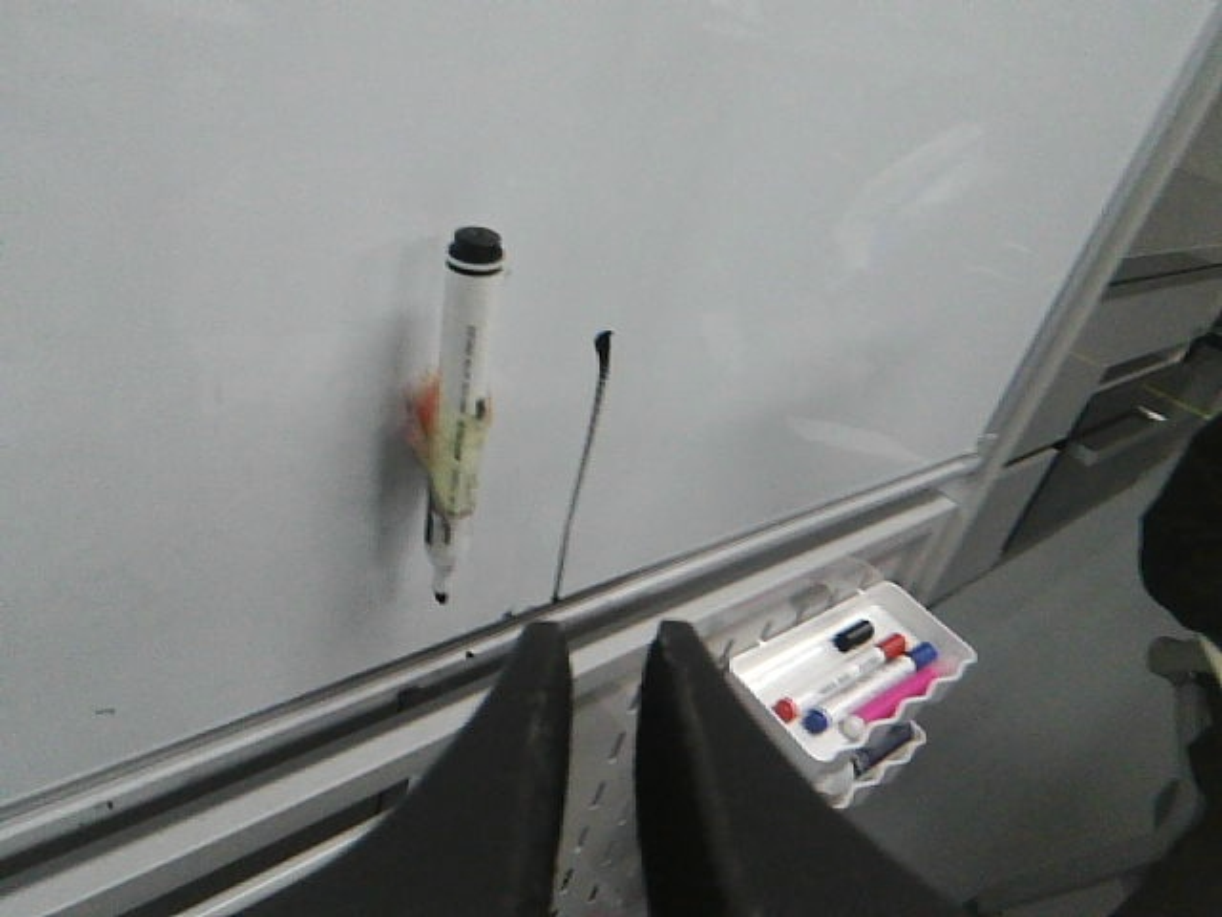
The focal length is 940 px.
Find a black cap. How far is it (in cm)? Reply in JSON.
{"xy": [478, 247], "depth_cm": 25.0}
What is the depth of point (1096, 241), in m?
0.61
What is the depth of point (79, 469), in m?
0.23
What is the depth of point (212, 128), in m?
0.21
